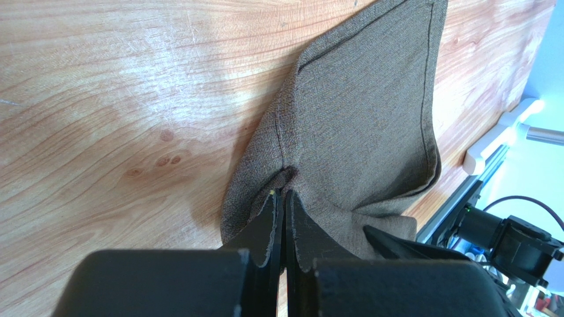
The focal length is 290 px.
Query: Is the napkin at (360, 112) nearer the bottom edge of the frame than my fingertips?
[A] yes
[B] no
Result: [B]
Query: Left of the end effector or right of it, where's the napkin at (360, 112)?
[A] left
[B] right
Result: [B]
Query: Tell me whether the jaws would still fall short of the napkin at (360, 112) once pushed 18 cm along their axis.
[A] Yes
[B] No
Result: [B]
